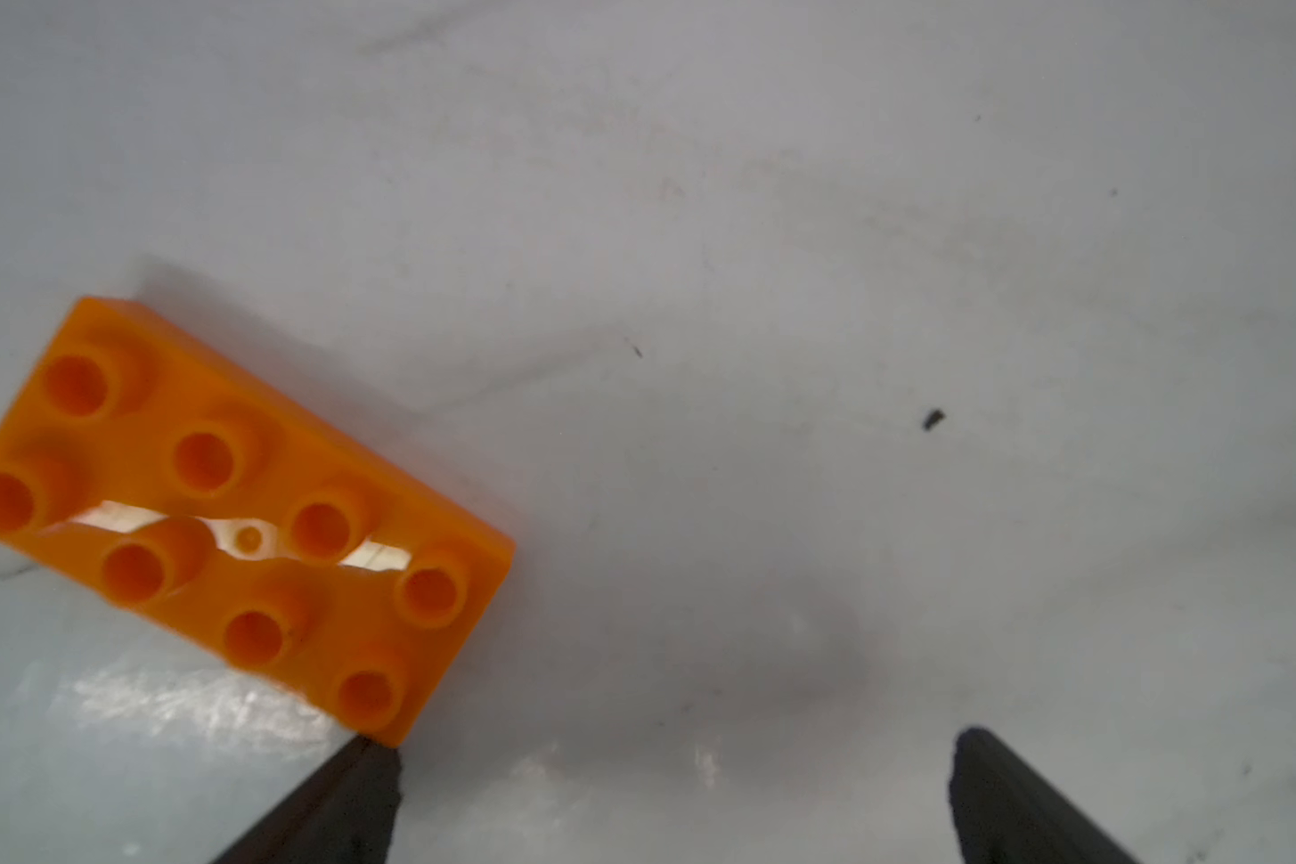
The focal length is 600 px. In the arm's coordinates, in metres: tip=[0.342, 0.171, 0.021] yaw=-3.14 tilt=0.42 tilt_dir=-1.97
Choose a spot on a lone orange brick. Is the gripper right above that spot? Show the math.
Lone orange brick: at (232, 512)
Where the gripper would land: (667, 735)
Gap right in the picture ≈ -0.061 m
Gap up in the picture ≈ 0.041 m
Picture right, in the arm's axes = (cos(yaw), sin(yaw)) = (cos(-3.14), sin(-3.14)) = (-1.000, -0.002)
Picture up, in the arm's axes = (-sin(yaw), cos(yaw)) = (0.002, -1.000)
Move = gap right · picture right + gap up · picture up = -0.061 · (-1.000, -0.002) + 0.041 · (0.002, -1.000) = (0.061, -0.041) m
New position = tip + move = (0.342, 0.171) + (0.061, -0.041) = (0.403, 0.130) m
Length of the move = √(0.061² + (-0.041)²) = 0.073 m
Lined up (within 0.02 m)? 0.073 ≥ 0.02, so no
